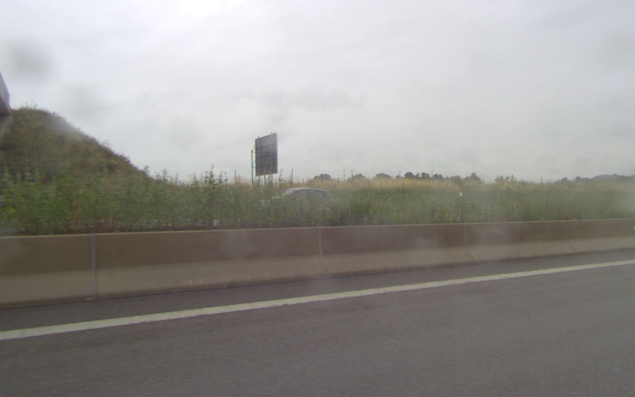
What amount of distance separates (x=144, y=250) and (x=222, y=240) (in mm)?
1144

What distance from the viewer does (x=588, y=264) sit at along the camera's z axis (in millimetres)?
9557

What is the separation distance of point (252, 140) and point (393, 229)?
2421cm

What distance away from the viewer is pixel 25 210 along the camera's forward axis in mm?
6812

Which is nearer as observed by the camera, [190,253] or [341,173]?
[190,253]

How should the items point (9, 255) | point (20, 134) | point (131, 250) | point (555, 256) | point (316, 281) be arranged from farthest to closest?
point (20, 134), point (555, 256), point (316, 281), point (131, 250), point (9, 255)

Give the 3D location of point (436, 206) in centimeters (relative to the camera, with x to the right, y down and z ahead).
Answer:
(252, 16, 1004)

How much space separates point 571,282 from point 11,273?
8.08 meters

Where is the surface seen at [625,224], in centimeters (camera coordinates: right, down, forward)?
(852, 68, 1319)

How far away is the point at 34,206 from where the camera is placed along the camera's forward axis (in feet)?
22.0

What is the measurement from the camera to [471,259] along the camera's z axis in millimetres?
9654

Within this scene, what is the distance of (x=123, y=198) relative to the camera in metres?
7.16

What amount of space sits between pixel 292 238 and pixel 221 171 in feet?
5.50

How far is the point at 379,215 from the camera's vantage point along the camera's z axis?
9595 millimetres

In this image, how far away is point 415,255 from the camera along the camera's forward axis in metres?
9.06

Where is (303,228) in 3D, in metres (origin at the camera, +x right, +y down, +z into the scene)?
(-0.23, 0.48, 7.90)

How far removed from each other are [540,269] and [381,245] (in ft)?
9.85

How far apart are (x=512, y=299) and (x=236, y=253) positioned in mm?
3994

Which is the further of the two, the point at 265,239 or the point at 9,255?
the point at 265,239

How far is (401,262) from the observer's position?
872cm

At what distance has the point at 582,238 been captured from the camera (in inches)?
473

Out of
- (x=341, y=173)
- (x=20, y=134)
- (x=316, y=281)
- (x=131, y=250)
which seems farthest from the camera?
(x=341, y=173)

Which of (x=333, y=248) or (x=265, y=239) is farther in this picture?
(x=333, y=248)
